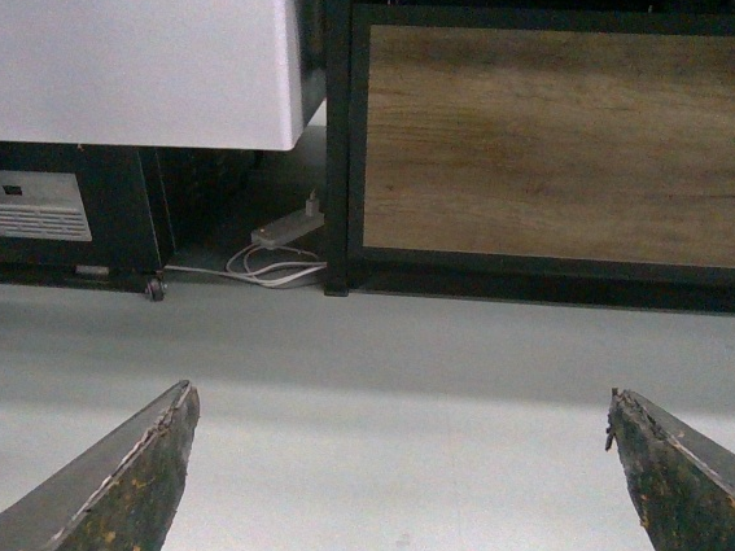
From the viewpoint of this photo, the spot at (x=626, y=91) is 0.864 metres away.
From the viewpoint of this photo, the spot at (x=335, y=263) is 1.061 metres away.
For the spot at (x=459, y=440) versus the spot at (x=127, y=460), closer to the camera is the spot at (x=127, y=460).
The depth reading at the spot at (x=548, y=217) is 0.979 metres.
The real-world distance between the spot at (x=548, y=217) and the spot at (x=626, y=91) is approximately 0.242 metres.
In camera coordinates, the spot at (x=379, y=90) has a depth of 0.889 metres.
